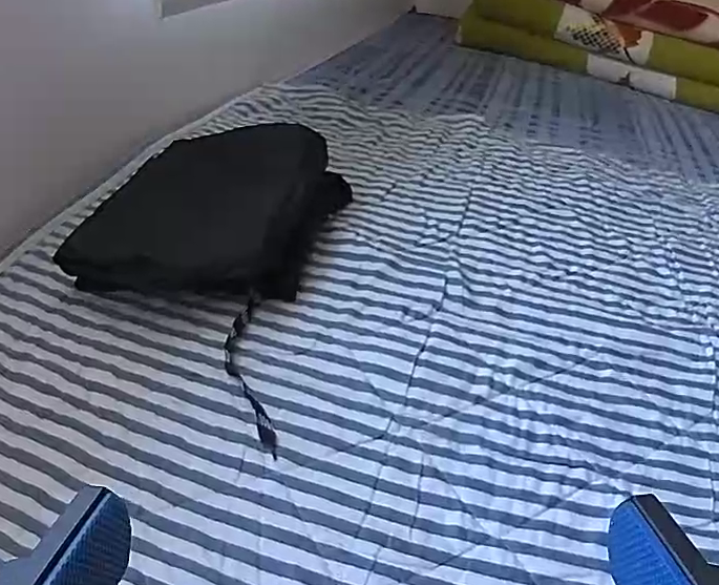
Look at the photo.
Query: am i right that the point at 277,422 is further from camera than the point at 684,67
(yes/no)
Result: No
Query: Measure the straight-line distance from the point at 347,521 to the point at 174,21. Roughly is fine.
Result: Best guess: 706 millimetres.
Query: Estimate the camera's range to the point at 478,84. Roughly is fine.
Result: Maybe 1314 millimetres.
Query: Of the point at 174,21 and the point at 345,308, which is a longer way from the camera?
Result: The point at 174,21 is the more distant one.
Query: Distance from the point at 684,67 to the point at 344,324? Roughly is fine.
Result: I'd say 1337 millimetres.
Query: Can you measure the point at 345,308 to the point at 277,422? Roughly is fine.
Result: Straight line: 153 millimetres.
